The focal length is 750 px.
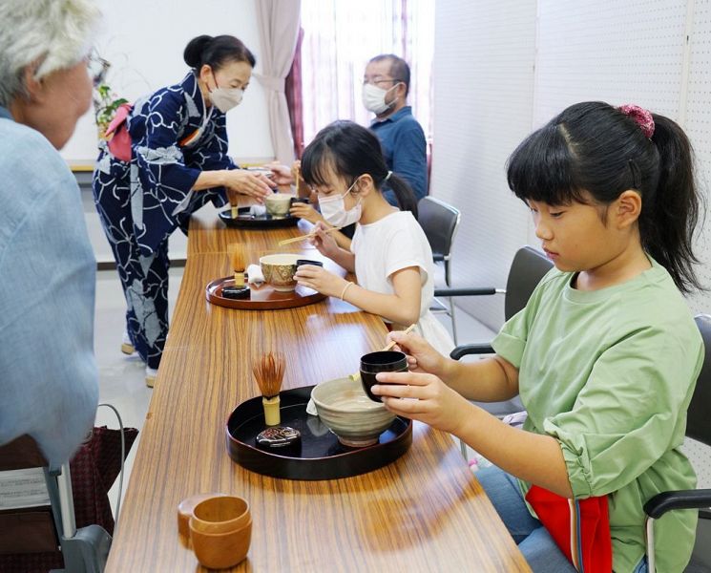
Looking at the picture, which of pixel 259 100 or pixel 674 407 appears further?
pixel 259 100

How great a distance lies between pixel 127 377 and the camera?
3523 mm

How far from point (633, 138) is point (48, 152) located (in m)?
0.83

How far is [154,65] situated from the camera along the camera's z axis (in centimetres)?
502

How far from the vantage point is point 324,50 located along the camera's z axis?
16.9ft

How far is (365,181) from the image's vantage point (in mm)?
2018

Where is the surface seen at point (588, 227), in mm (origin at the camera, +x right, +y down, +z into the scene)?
(356, -90, 1144)

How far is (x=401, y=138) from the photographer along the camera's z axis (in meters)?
3.48

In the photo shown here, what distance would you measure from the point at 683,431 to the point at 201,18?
15.2ft

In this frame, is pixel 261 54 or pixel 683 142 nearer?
pixel 683 142

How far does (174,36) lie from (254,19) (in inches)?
21.7

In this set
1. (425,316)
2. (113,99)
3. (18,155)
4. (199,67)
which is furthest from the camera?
(113,99)

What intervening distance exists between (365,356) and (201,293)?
40.2 inches

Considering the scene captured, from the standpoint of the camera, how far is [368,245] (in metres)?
2.03

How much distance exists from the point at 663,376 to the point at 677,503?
220 millimetres

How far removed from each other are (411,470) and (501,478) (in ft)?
1.25

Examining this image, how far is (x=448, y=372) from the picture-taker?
54.7 inches

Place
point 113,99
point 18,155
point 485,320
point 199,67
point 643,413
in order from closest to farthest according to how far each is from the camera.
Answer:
point 18,155
point 643,413
point 199,67
point 485,320
point 113,99

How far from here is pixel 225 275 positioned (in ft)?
7.18

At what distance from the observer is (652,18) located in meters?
2.42

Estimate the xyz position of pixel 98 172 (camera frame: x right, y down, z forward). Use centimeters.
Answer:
(-109, -48, 317)

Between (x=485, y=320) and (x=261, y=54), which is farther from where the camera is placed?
(x=261, y=54)

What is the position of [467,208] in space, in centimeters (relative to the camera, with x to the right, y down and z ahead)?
(62, -43, 418)
